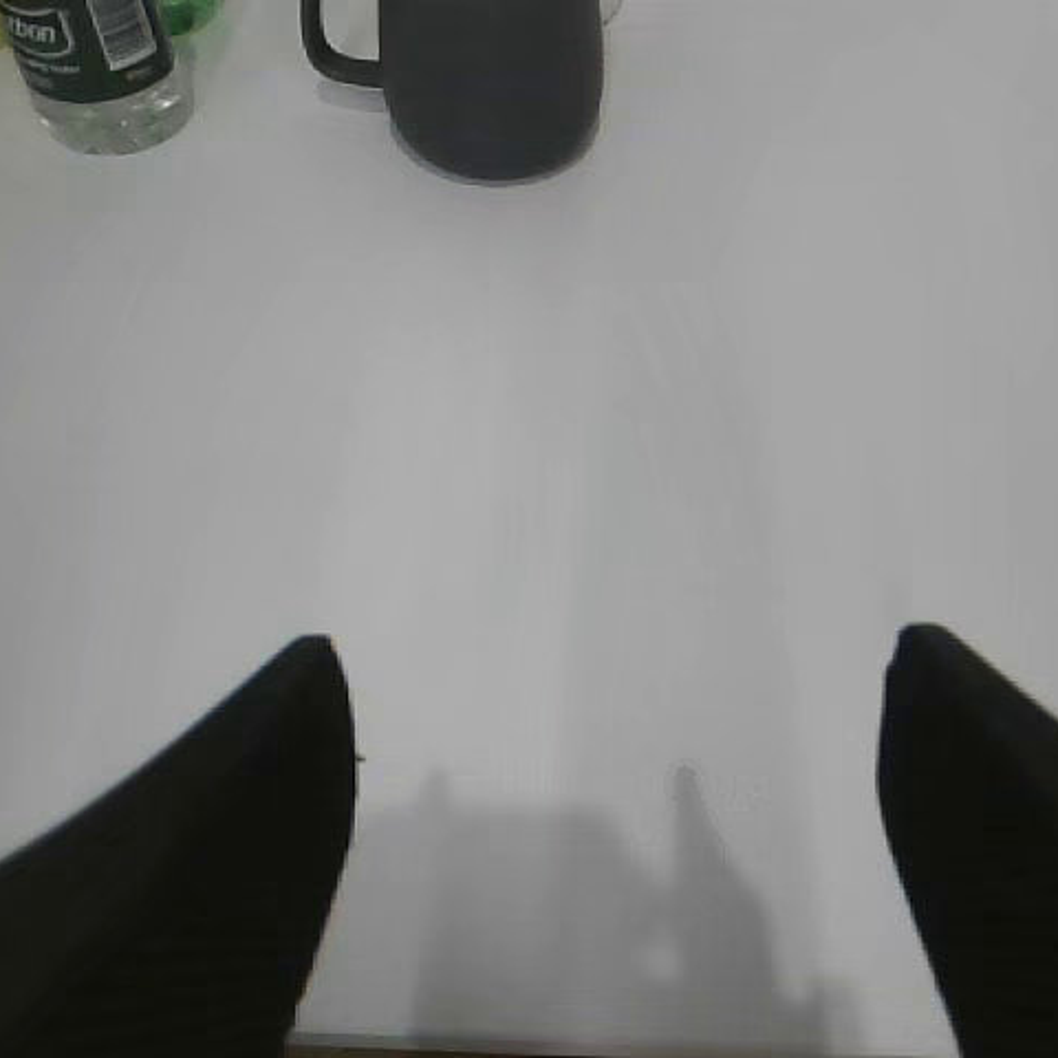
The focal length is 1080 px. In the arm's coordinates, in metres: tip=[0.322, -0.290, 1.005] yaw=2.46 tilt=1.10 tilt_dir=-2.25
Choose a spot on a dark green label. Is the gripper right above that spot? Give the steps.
Dark green label: pixel (80, 49)
Spot straight below the gripper: (624, 1043)
Offset right in the picture ≈ -0.182 m
Offset up in the picture ≈ 0.303 m
Picture right, in the arm's axes = (cos(yaw), sin(yaw)) = (cos(2.46), sin(2.46)) = (-0.777, 0.630)
Picture up, in the arm's axes = (-sin(yaw), cos(yaw)) = (-0.630, -0.777)
Move = offset right * picture right + offset up * picture up = -0.182 * (-0.777, 0.630) + 0.303 * (-0.630, -0.777) = (-0.049, -0.350) m
Goal = tip + move = (0.322, -0.290) + (-0.049, -0.350) = (0.273, -0.640) m
Length of the move = sqrt((-0.049)^2 + (-0.350)^2) = 0.353 m
Lined up (within 0.02 m)? 0.353 >= 0.02, so no
